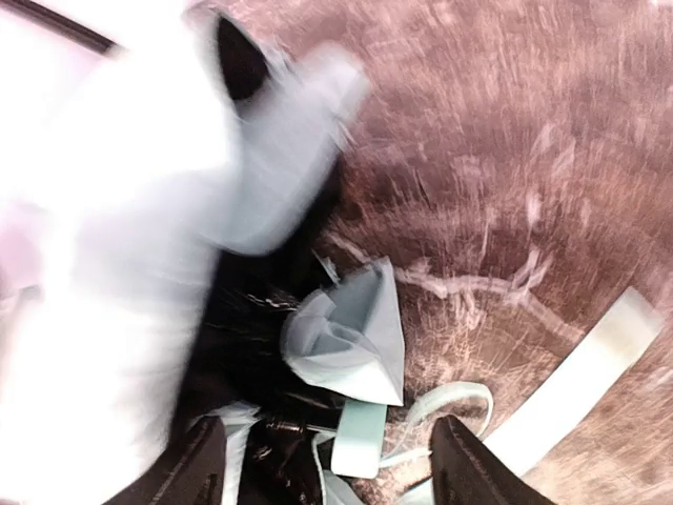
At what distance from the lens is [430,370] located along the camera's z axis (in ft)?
0.64

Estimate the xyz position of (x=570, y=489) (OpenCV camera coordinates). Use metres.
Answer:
(0.135, 0.131, 0.138)

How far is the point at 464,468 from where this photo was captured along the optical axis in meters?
0.07

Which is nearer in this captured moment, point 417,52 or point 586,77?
point 586,77

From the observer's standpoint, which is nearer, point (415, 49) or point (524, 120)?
point (524, 120)

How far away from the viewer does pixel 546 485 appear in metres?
0.15

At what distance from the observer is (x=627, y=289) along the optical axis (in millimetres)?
145

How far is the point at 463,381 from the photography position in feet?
0.61

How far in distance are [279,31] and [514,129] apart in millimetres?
253

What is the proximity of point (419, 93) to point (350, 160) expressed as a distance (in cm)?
6.8

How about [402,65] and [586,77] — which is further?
[402,65]

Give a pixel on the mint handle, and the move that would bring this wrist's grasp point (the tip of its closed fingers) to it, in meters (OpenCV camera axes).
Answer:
(360,436), offset (0.017, 0.041, 0.074)

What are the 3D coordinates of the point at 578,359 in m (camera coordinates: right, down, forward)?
(0.134, 0.056, 0.153)

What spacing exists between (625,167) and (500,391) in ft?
0.48

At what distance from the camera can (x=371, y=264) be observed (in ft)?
0.74

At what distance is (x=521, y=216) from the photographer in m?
0.18

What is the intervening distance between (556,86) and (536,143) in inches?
1.74

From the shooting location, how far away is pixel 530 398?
0.536ft
